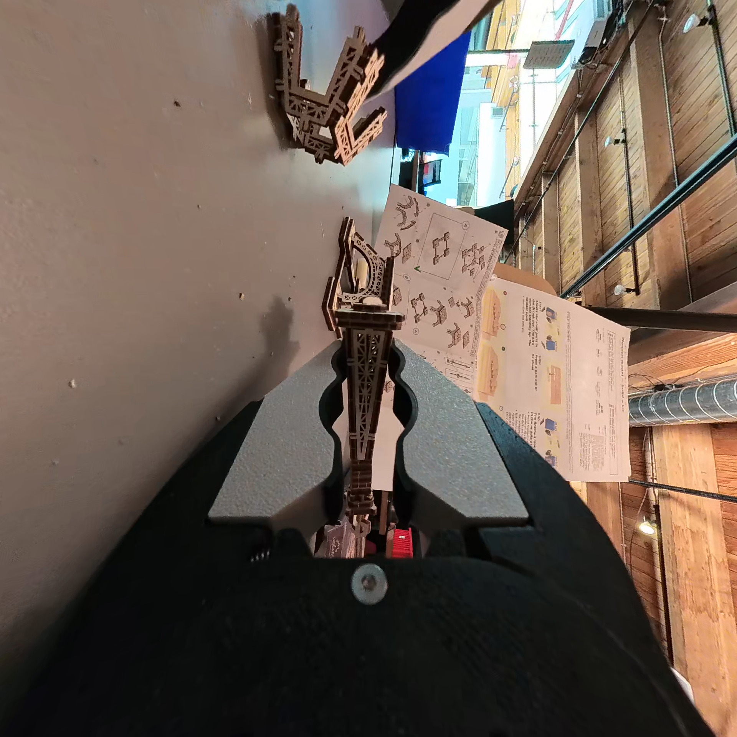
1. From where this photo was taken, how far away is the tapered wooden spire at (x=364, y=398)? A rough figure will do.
13cm.
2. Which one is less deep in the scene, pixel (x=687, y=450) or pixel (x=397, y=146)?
Pixel (x=397, y=146).
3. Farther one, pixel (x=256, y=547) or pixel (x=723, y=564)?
Pixel (x=723, y=564).
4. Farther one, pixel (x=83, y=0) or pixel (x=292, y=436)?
Pixel (x=292, y=436).
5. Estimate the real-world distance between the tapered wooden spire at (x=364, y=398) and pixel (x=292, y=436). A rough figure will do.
5cm.
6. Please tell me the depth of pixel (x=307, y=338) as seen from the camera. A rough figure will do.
16cm.
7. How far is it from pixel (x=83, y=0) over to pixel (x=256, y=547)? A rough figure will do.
9cm.
